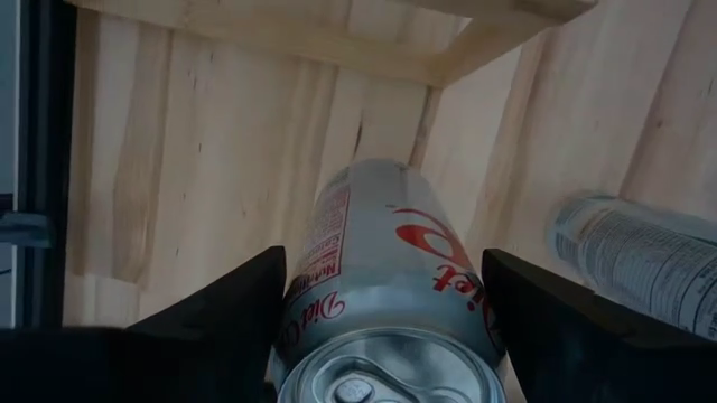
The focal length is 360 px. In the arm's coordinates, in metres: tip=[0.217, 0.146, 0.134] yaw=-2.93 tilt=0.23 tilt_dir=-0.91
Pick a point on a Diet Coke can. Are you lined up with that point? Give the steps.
Diet Coke can: at (381, 290)
Where the gripper would land: (394, 268)
Offset right in the picture ≈ -0.003 m
Offset up in the picture ≈ 0.001 m
Picture right, in the arm's axes = (cos(yaw), sin(yaw)) = (cos(-2.93), sin(-2.93)) = (-0.978, -0.210)
Picture up, in the arm's axes = (-sin(yaw), cos(yaw)) = (0.210, -0.978)
Move = offset right * picture right + offset up * picture up = -0.003 * (-0.978, -0.210) + 0.001 * (0.210, -0.978) = (0.003, 0.000) m
Goal = tip + move = (0.217, 0.146) + (0.003, 0.000) = (0.220, 0.146) m
Distance to move = sqrt(0.003^2 + 0.000^2) = 0.003 m
Lined up (within 0.02 m)? 0.003 < 0.02, so yes
